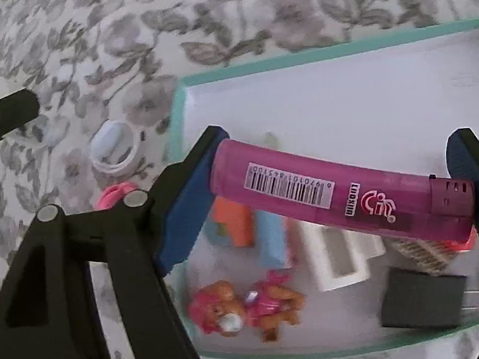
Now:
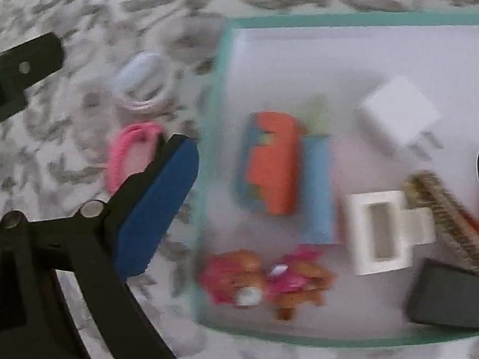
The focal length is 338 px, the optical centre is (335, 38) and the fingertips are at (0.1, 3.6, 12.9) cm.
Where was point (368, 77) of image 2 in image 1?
[310, 110]
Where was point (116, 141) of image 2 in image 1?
[99, 202]
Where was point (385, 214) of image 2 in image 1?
[340, 233]
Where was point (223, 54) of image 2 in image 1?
[178, 111]
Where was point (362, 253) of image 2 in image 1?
[323, 272]
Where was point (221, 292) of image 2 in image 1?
[208, 322]
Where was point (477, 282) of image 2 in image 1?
[443, 282]
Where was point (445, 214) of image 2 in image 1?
[391, 225]
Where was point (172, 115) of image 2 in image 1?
[143, 173]
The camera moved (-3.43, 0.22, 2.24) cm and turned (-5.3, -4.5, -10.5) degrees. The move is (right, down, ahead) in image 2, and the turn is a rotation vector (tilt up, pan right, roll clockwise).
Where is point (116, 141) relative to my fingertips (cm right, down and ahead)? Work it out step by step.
Same point in image 1: (99, 202)
Lens distortion: too large to triangulate
Depth: about 22.8 cm
Right of the camera: about -18.1 cm
Down from the camera: about 8.5 cm
Offset = (right, down, depth) - fingertips = (-18.1, 8.5, 22.8) - (0.1, 3.6, 12.9) = (-18.2, 4.9, 9.9) cm
Between the fingers? no
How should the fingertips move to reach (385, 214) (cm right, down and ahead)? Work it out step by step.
Same point in image 1: (340, 233)
Lens distortion: too large to triangulate
Depth: about 18.2 cm
Right of the camera: about 3.0 cm
Down from the camera: about 10.6 cm
Offset = (right, down, depth) - fingertips = (3.0, 10.6, 18.2) - (0.1, 3.6, 12.9) = (2.9, 7.0, 5.3) cm
Between the fingers? no
